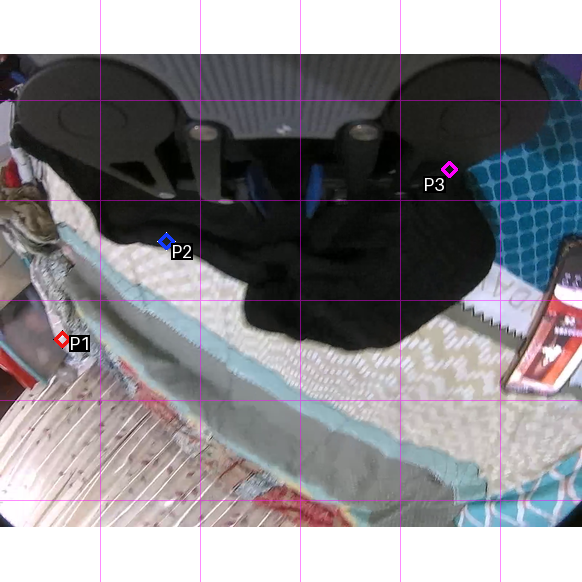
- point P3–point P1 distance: 151.4 cm
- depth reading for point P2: 26.9 cm
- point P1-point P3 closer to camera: point P3
